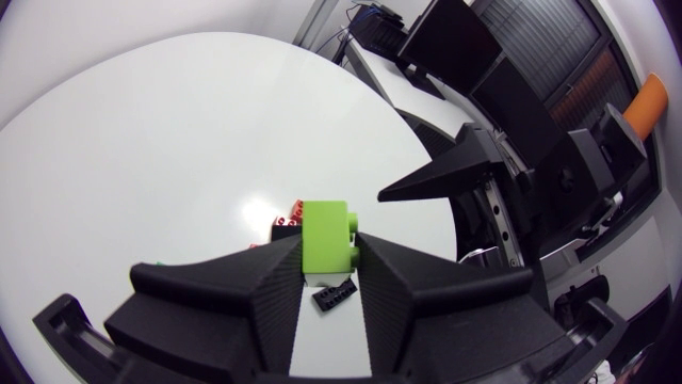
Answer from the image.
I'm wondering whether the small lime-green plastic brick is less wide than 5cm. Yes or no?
Yes.
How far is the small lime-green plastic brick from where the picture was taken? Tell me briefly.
Approximately 11.0cm.
